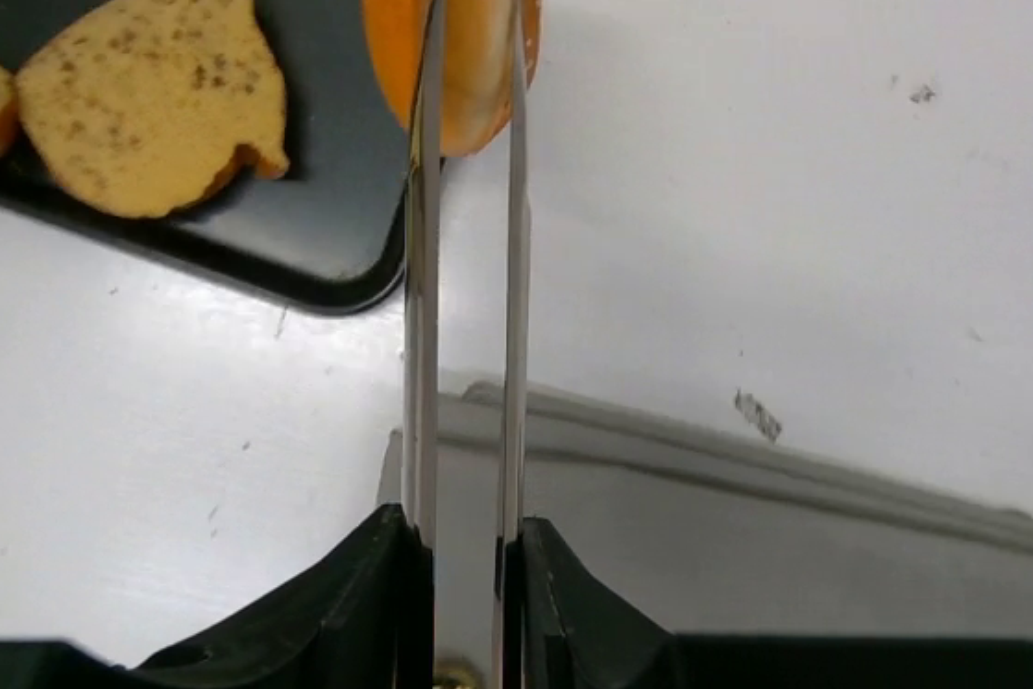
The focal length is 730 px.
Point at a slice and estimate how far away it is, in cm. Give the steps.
Position in the image: (156, 95)
Edge pixels: (32, 141), (274, 61)
Size in pixels = sqrt((274 - 32)^2 + (141 - 61)^2) = 255 px
Physical size: about 10.9 cm
Depth = focal length * physical size / size in pixels = 730 * 10.9 / 255 = 31.2 cm
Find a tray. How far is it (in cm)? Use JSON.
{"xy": [313, 235], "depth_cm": 34.0}
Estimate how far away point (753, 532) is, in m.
0.364
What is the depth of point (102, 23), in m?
0.299
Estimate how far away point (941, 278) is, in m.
0.351
